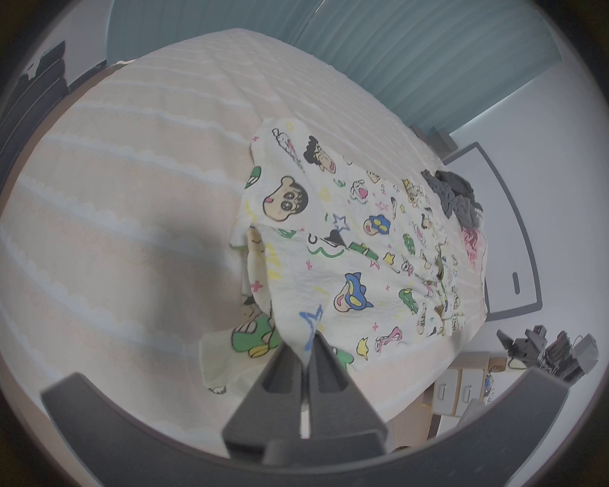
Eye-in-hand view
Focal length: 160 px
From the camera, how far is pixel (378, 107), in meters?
Roughly 0.681 m from the viewpoint.
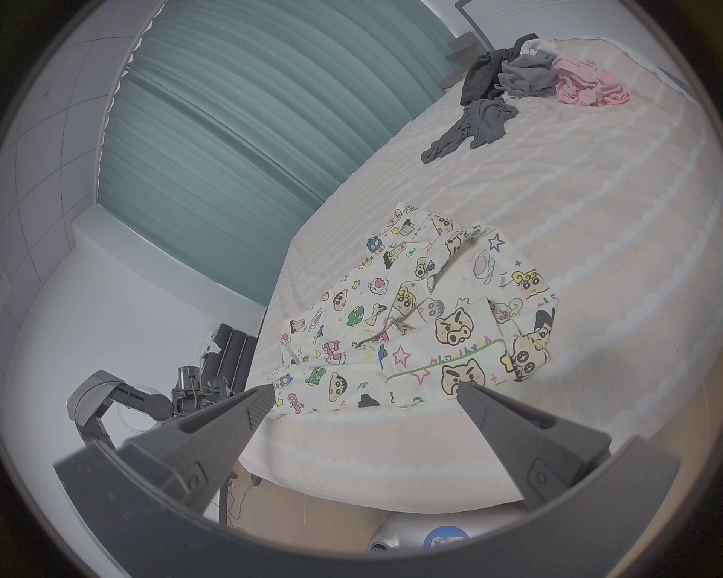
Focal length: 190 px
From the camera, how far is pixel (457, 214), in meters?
Roughly 0.326 m from the viewpoint.
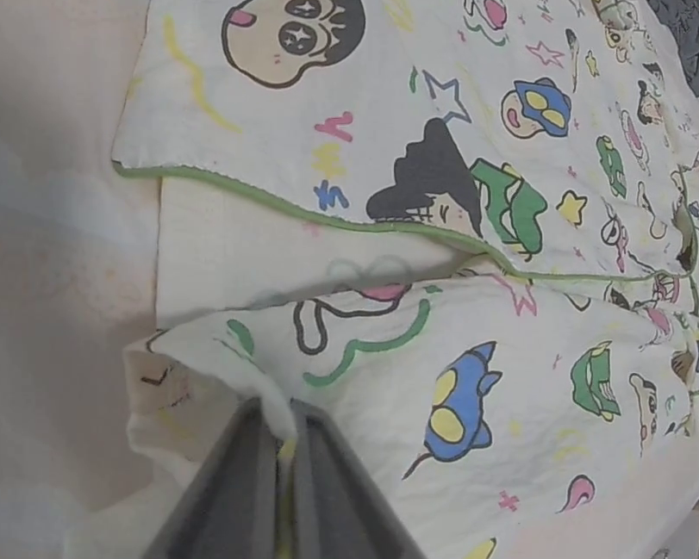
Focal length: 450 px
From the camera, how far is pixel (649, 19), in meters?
Roughly 0.516 m from the viewpoint.
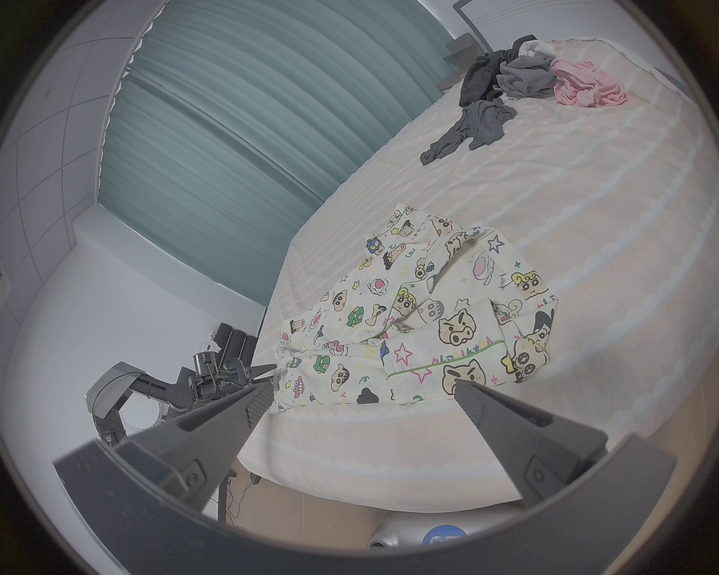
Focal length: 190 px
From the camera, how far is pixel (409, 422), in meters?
Roughly 0.208 m from the viewpoint.
